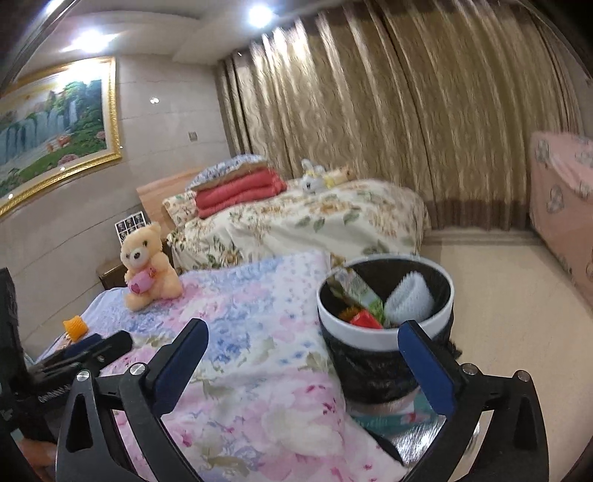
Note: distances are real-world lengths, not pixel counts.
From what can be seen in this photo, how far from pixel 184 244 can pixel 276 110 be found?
1.50 meters

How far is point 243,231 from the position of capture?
42.76 inches

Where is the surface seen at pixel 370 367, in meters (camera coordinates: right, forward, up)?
(0.083, 0.242, -0.136)

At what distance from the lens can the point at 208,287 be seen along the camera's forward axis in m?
0.52

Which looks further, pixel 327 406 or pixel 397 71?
pixel 397 71

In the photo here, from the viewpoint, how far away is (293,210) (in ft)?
3.33

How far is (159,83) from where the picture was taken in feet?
4.52

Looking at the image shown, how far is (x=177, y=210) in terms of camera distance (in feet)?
5.00

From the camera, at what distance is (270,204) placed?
1.17 metres

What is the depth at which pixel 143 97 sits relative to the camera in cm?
128.8

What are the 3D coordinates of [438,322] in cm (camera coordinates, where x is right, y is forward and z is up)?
(16.1, 22.6, -8.0)

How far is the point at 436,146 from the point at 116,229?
244.0 centimetres

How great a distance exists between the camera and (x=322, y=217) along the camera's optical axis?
0.86 meters

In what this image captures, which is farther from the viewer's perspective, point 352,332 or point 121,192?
point 121,192

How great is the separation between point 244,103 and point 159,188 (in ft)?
4.07

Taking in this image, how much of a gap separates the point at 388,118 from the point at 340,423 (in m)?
1.88

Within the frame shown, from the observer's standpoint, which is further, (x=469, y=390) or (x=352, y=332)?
(x=352, y=332)
